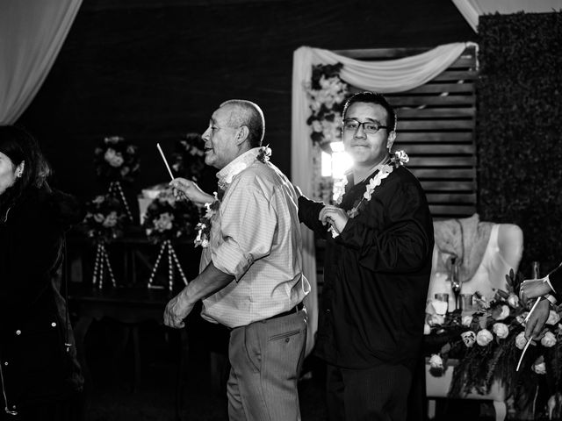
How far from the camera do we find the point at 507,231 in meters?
5.18

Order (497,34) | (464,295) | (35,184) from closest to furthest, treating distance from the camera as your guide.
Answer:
(35,184), (464,295), (497,34)

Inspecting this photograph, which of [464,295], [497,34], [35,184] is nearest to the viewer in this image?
[35,184]

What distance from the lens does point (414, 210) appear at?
2625 mm

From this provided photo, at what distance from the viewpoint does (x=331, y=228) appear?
2.63m

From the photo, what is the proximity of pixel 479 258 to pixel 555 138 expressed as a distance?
3.99 ft

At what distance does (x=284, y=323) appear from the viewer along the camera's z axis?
109 inches

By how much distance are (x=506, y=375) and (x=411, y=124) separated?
2.82 m

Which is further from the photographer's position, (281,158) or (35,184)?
(281,158)

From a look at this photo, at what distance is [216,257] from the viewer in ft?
8.64

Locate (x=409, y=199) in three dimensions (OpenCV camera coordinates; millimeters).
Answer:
(453, -39, 2645)

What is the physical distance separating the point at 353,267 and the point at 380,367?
36cm

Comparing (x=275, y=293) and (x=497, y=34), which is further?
(x=497, y=34)

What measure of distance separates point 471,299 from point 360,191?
1634 millimetres

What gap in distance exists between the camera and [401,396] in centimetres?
262

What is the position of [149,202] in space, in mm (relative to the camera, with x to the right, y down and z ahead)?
(-991, -63, 5664)

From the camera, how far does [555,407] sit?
358cm

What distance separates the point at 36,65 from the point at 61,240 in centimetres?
432

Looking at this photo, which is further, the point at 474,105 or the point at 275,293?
the point at 474,105

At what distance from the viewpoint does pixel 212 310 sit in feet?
9.29

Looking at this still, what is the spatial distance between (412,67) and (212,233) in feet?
11.9

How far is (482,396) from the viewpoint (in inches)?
151

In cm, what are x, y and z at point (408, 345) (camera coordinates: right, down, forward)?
(44, 47, 261)
